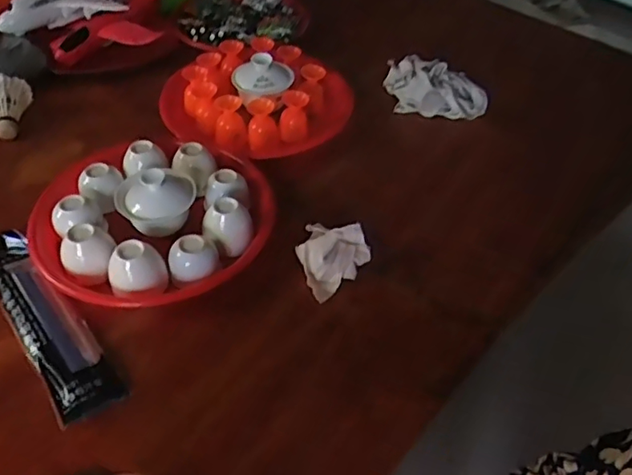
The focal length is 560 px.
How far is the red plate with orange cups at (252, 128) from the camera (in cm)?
77.1
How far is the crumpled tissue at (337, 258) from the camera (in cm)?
58.8
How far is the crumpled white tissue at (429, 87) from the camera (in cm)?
81.9
